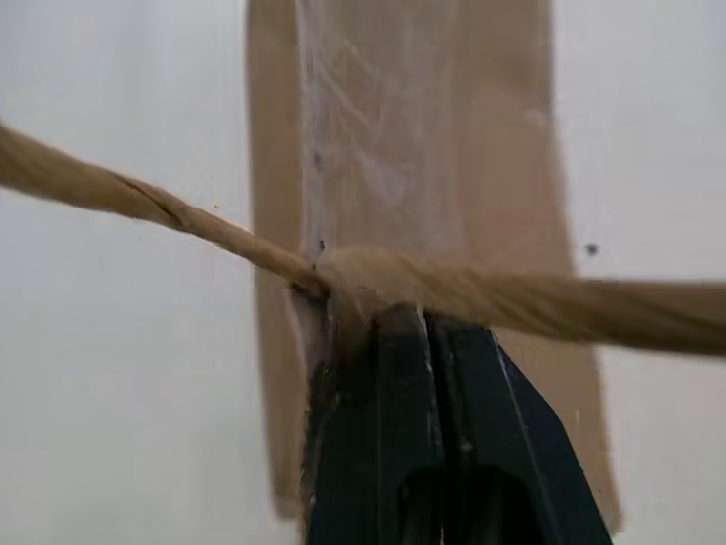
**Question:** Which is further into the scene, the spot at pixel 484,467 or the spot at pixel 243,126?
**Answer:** the spot at pixel 243,126

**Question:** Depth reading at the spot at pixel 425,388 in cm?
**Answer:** 6.6 cm

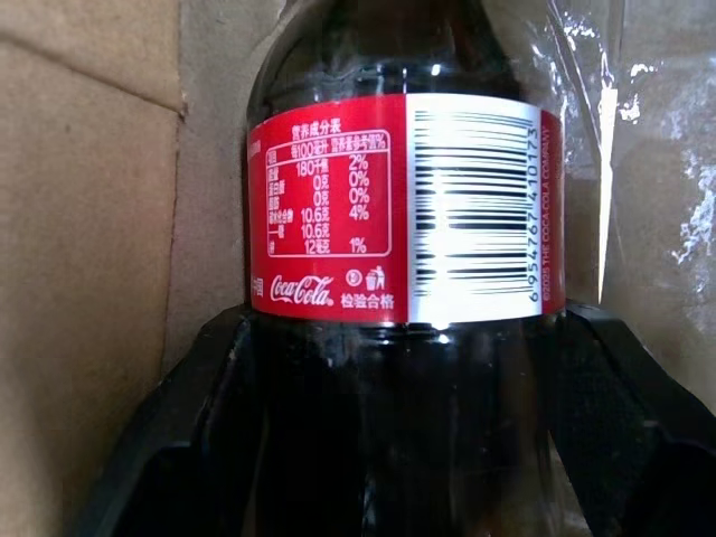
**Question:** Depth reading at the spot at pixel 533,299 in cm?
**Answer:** 6.9 cm

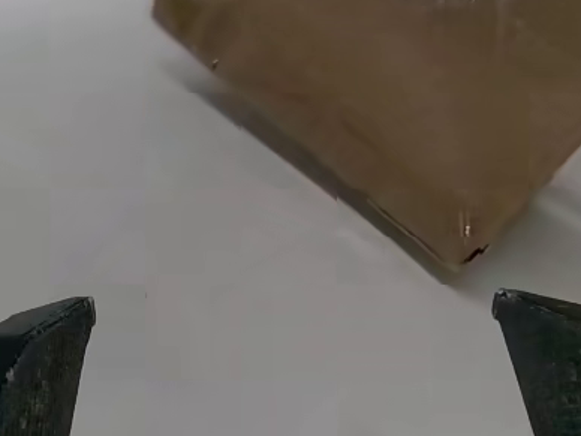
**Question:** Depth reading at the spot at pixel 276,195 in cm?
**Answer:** 27.9 cm

